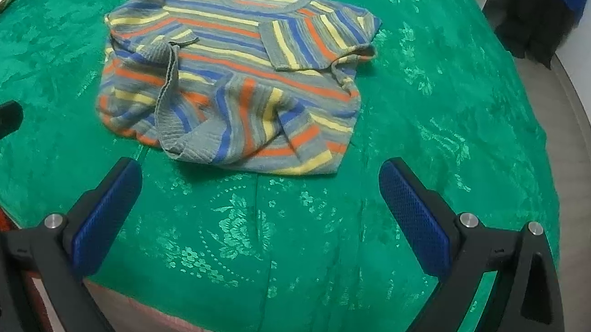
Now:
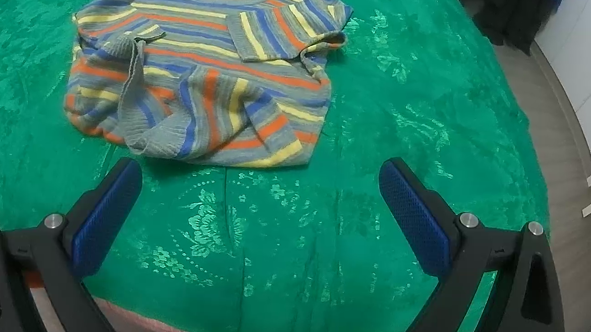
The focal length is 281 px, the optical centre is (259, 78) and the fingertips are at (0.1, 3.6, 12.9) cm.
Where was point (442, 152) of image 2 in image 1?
[462, 166]
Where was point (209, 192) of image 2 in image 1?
[240, 196]
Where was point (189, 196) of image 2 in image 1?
[221, 200]
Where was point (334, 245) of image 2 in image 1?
[356, 252]
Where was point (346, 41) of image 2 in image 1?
[376, 54]
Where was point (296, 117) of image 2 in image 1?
[327, 127]
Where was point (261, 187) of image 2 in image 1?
[291, 194]
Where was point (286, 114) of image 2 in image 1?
[318, 124]
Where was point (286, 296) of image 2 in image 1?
[308, 299]
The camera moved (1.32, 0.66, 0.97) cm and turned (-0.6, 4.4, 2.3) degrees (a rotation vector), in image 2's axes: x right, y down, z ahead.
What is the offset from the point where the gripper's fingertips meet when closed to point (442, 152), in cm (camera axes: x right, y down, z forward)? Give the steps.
Match in image 1: (462, 166)
Lens distortion: too large to triangulate
Depth by eye: about 27.4 cm
Right of the camera: about 21.8 cm
Down from the camera: about 8.8 cm
From the fingertips = (right, down, depth) - fingertips = (21.8, 8.8, 27.4) - (0.1, 3.6, 12.9) = (21.7, 5.2, 14.5) cm
Between the fingers? no
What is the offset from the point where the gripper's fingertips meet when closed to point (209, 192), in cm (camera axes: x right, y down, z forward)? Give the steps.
Match in image 1: (240, 196)
Lens distortion: too large to triangulate
Depth by eye: about 24.5 cm
Right of the camera: about -4.6 cm
Down from the camera: about 10.6 cm
From the fingertips = (right, down, depth) - fingertips = (-4.6, 10.6, 24.5) - (0.1, 3.6, 12.9) = (-4.7, 7.0, 11.6) cm
Between the fingers? no
